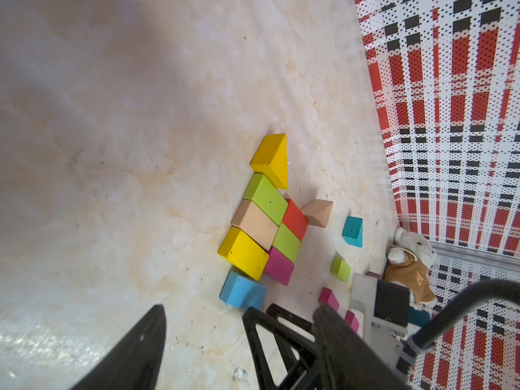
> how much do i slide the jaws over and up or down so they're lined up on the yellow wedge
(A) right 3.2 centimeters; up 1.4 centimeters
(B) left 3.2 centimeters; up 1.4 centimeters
A
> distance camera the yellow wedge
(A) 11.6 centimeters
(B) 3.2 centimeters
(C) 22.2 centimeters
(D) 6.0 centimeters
C
